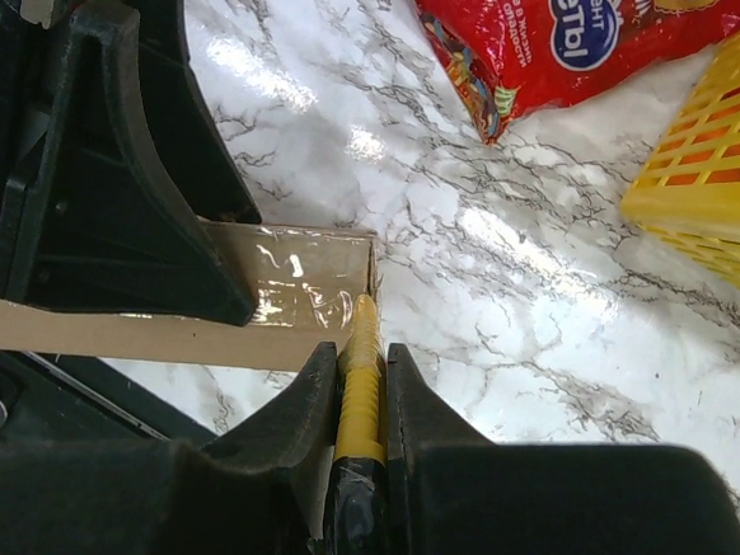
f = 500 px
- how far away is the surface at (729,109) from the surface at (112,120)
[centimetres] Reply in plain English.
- Straight-line distance, the surface at (112,120) to the surface at (729,109): 31.4 cm.
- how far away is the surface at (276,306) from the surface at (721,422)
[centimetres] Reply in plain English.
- Straight-line distance, the surface at (721,422) to the surface at (276,306): 40.0 cm.
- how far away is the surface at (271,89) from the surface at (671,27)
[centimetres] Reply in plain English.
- Straight-line distance, the surface at (671,27) to the surface at (271,89): 28.2 cm.
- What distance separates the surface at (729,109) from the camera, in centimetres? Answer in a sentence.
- The surface at (729,109) sits 27.8 cm from the camera.
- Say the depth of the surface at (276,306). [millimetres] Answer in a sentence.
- Relative to the camera, the surface at (276,306) sits at a depth of 209 mm.
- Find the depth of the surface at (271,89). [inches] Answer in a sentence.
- The range from the camera to the surface at (271,89) is 14.8 in.
